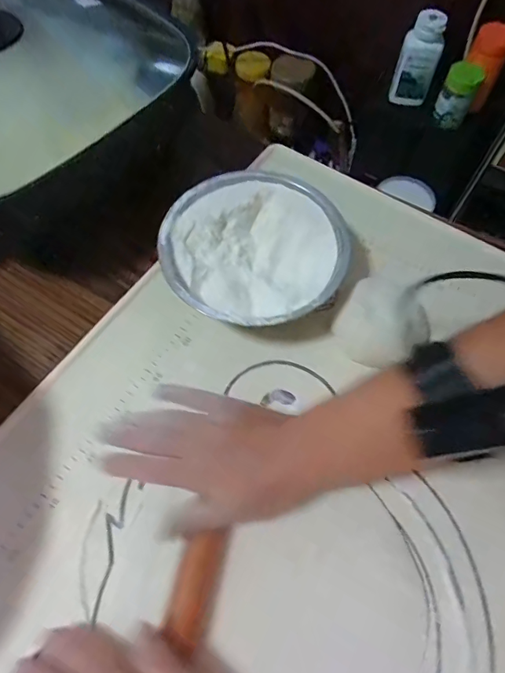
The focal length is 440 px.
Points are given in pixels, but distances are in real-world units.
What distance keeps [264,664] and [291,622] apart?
31mm

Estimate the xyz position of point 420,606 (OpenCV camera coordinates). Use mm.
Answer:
(124, 199, 323)

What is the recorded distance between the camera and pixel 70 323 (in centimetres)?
42.8

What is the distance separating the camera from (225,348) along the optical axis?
0.422m

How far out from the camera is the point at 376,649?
31.3 centimetres

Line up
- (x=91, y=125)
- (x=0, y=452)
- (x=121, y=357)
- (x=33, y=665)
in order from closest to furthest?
(x=33, y=665) → (x=0, y=452) → (x=121, y=357) → (x=91, y=125)

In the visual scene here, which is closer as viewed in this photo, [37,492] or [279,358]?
[37,492]

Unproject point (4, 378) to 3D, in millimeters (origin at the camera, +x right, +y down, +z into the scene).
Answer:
(-224, 38, 396)

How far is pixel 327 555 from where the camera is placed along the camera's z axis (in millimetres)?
337

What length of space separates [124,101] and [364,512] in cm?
51.9

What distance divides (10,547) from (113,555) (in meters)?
0.080

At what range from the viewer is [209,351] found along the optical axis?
1.379 ft

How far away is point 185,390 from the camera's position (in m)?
0.359

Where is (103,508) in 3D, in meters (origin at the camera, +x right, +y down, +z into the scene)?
(-0.119, 0.138, 0.352)

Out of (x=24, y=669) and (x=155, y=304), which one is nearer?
(x=24, y=669)

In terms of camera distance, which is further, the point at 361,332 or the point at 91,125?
the point at 91,125

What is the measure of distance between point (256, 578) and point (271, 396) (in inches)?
5.67

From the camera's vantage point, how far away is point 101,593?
32.5 centimetres

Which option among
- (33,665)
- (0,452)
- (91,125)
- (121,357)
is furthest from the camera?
(91,125)

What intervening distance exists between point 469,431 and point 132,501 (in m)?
0.259

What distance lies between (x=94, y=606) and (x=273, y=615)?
0.131 meters

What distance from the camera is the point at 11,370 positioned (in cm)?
39.9

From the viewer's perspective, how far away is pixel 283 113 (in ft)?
2.737
